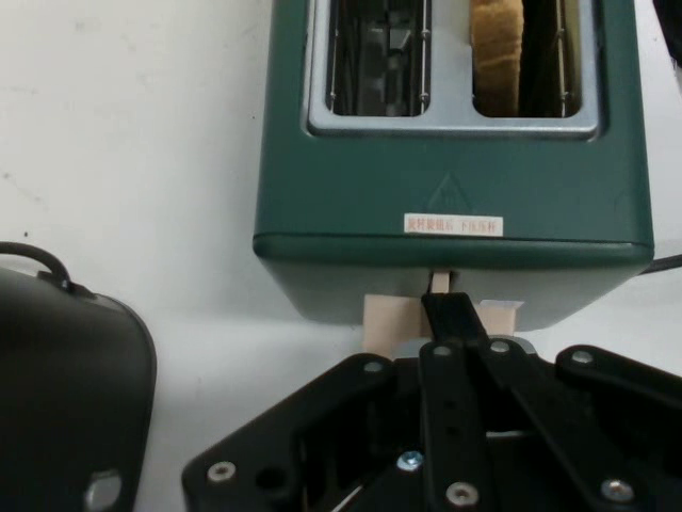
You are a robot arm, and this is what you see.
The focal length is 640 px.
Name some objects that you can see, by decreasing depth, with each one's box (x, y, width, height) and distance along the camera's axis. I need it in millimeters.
bread slice: [471, 0, 53, 117]; 208 mm
green toaster: [254, 0, 400, 331]; 205 mm

